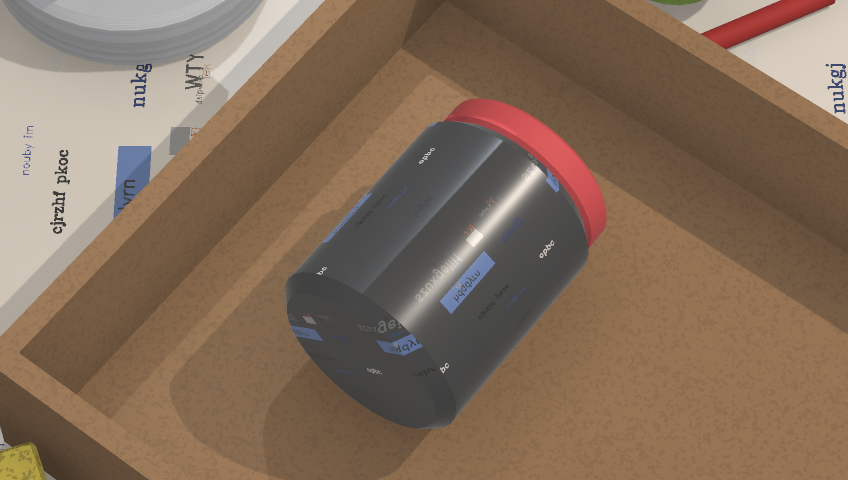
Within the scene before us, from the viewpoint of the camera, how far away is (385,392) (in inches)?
42.12

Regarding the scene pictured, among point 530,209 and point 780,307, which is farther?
point 780,307

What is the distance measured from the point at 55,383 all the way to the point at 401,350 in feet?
0.443

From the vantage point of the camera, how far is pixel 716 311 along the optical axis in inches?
44.41

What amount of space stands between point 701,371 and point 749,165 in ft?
0.314

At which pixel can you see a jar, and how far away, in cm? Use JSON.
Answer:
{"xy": [446, 263], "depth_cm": 103.9}

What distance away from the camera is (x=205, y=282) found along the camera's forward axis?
44.55 inches

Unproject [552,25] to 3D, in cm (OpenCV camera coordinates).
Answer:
(5.7, -9.5, 116.4)

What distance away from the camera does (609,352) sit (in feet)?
3.665

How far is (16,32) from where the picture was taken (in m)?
1.200

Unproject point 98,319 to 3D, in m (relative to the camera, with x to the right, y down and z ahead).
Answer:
(-0.133, 0.033, 1.079)

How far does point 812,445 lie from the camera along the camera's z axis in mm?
1096

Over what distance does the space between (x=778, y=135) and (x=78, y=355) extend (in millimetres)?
306

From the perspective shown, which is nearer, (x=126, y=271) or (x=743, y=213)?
(x=126, y=271)

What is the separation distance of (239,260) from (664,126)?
0.197 metres

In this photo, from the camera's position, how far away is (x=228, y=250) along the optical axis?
1.140 meters

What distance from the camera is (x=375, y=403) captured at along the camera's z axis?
108.5 centimetres
